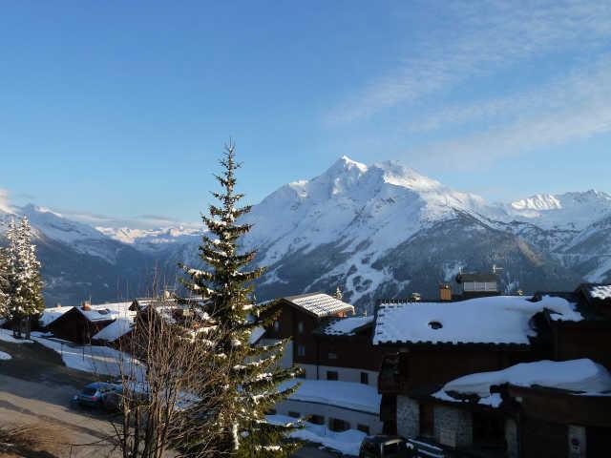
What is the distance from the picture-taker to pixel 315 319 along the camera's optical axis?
157 feet

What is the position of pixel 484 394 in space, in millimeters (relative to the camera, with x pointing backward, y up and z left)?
(-24719, -9413, -10173)

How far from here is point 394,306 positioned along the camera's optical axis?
3247cm

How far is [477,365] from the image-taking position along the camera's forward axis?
27031 mm

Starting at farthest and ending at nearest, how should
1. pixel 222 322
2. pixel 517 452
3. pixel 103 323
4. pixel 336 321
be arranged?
pixel 103 323 > pixel 336 321 > pixel 517 452 > pixel 222 322

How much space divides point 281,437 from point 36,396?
2058 centimetres

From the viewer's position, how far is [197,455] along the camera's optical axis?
1410 cm

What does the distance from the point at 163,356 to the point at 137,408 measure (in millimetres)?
1480

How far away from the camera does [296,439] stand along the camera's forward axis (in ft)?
101

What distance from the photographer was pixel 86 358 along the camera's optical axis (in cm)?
4838

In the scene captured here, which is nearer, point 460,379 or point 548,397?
point 548,397

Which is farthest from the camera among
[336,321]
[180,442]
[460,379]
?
[336,321]

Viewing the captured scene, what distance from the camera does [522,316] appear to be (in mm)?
28109

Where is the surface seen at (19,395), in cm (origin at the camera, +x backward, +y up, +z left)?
(-2947, -1129, 1937)

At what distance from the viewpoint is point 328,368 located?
45.5m

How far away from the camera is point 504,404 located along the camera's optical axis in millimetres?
23250

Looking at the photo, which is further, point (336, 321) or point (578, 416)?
point (336, 321)

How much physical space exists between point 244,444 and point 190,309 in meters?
5.87

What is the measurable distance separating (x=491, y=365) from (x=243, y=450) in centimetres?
1712

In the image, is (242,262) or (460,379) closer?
(242,262)

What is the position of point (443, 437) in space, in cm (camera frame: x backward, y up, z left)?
(-2584, -1239, -820)

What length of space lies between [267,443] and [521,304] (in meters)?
19.3

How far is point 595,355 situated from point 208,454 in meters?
20.7
